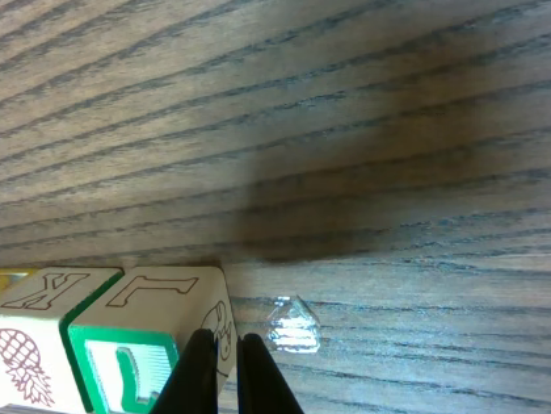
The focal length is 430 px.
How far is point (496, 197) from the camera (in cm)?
9.0
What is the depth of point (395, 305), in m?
0.106
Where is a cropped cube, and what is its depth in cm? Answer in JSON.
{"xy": [133, 329], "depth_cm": 9.5}
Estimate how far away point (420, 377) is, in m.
0.110
